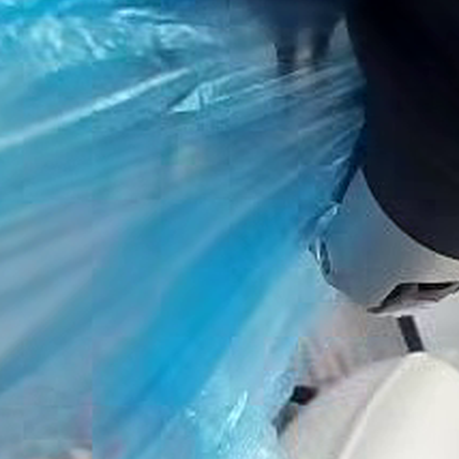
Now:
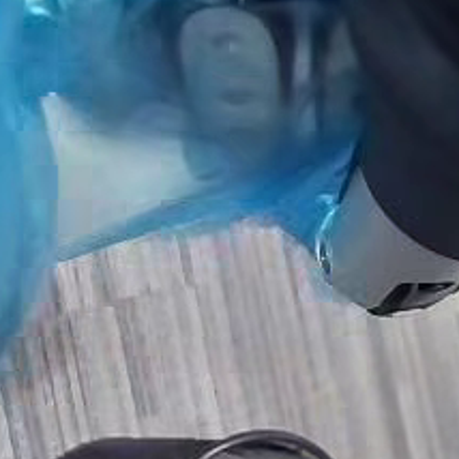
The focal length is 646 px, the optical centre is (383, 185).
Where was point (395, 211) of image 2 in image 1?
on the gripper
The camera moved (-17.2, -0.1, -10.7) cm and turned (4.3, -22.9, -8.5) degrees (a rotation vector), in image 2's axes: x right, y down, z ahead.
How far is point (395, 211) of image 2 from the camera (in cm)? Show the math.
Same point in image 1: it moves with the camera, so can't triangulate
Depth ≈ 10.0 cm
